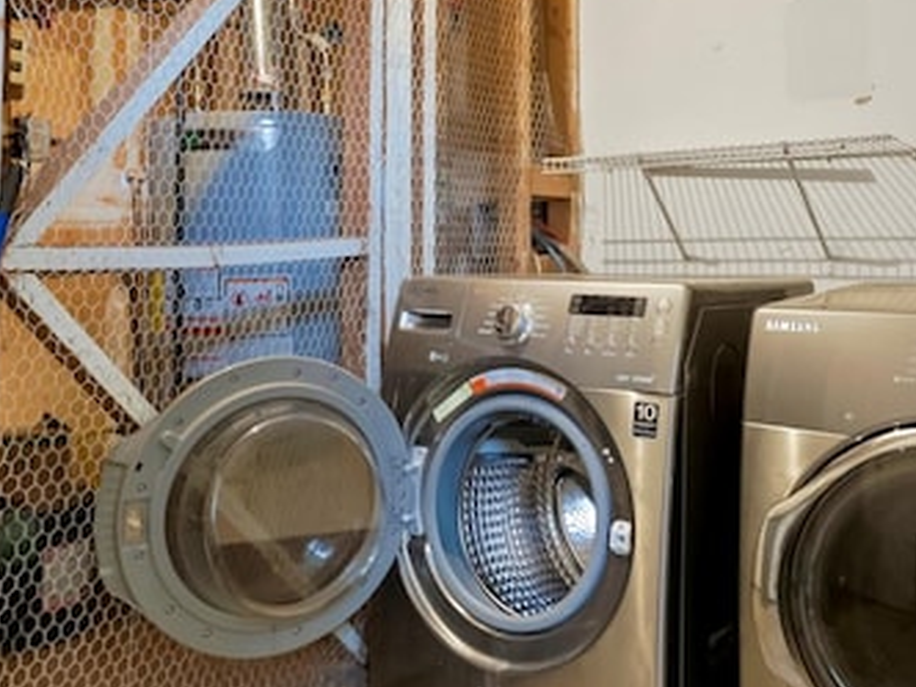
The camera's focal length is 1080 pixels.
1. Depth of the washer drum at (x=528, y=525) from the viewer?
1.7 m or so.
